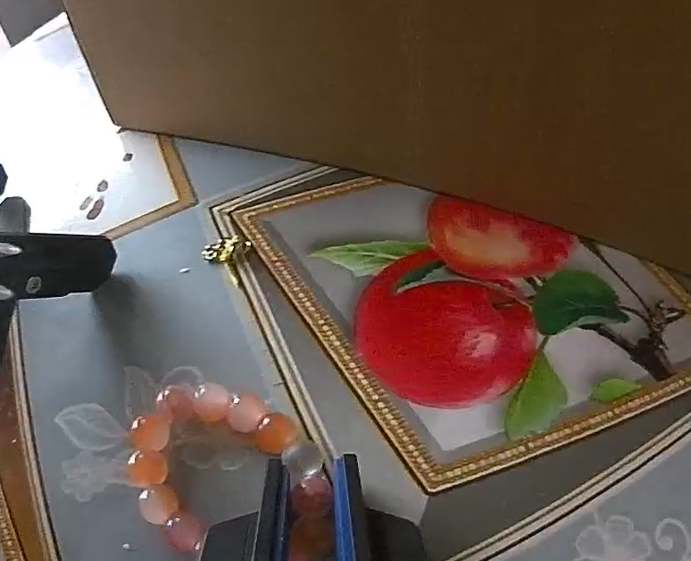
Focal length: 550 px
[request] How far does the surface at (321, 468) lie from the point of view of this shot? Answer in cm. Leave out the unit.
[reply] 12.4
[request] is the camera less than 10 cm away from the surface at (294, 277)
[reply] nope
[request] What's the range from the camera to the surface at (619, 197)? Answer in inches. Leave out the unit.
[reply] 5.6
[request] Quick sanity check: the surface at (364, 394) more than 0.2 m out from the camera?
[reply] nope
